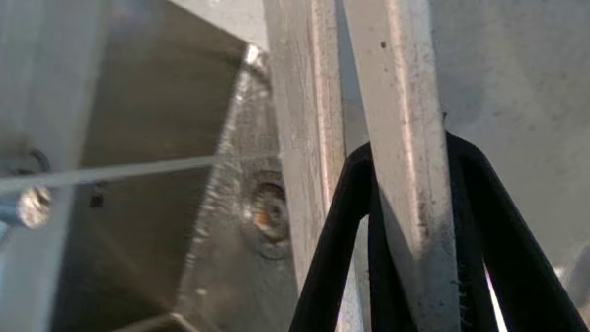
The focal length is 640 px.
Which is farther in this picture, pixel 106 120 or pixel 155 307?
pixel 155 307

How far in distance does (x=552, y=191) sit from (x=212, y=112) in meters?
0.535

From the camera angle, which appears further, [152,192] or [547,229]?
[152,192]

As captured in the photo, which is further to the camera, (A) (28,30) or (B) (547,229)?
(A) (28,30)

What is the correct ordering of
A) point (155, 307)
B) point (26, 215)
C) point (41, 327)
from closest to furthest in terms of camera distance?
1. point (26, 215)
2. point (41, 327)
3. point (155, 307)

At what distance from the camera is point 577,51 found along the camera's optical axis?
0.363 meters

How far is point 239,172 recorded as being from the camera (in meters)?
0.878

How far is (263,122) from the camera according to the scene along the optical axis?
2.725 ft

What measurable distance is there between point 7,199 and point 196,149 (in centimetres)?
24.1

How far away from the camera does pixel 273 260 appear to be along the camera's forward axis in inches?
33.76

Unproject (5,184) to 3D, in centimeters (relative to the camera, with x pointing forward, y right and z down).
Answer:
(52.3, -22.8, 1.4)

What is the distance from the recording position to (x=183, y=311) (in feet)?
3.232

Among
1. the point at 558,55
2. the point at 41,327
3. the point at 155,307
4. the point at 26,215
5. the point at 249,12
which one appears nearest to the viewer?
the point at 558,55

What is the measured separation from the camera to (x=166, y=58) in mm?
744

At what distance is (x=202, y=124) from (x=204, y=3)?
0.937 ft

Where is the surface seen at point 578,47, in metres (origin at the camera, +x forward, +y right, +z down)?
(0.363, 0.170, -0.071)

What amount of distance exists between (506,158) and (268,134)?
465 mm

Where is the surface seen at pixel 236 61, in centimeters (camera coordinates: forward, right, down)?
(81.4, -7.1, -13.3)

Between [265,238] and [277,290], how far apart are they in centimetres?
7.1

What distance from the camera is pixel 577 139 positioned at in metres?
0.369

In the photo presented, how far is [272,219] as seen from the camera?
2.787 feet

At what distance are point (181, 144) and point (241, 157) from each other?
0.080 meters

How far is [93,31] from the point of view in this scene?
679 millimetres
